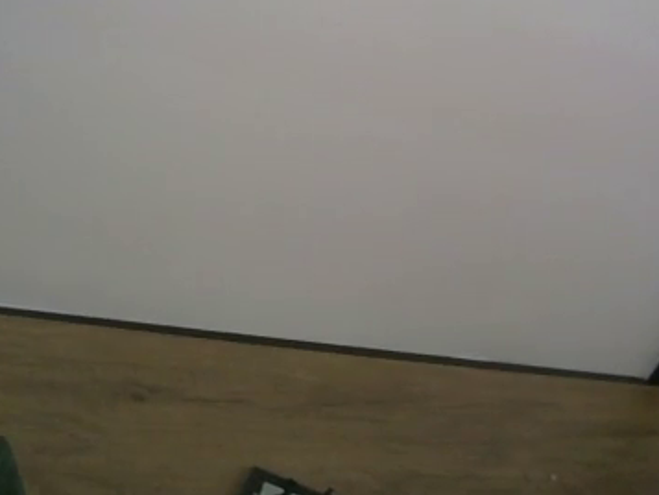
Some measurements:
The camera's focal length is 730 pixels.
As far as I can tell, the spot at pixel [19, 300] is 71.3 centimetres from the camera.
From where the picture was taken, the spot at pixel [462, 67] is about 70.2 centimetres away.
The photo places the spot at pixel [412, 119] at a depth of 72.0 centimetres.
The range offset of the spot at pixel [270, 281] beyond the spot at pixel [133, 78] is 15.7 centimetres.
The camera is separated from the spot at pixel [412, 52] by 68.0 centimetres.
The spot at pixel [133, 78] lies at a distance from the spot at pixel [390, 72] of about 23.7 centimetres.
